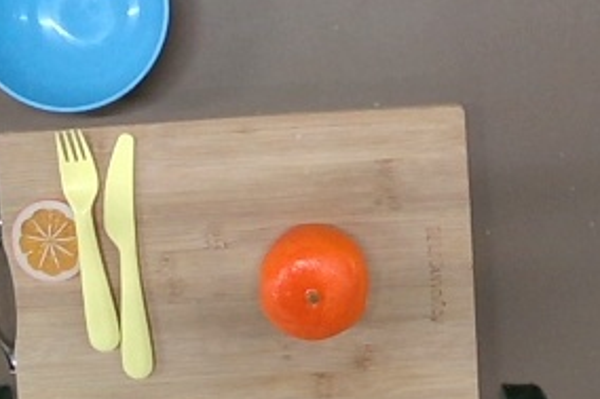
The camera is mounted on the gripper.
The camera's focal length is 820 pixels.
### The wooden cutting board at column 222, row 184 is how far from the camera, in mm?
571

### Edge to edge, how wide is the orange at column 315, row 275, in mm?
69

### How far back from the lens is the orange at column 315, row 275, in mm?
517

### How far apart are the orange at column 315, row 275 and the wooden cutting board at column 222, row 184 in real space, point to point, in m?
0.10

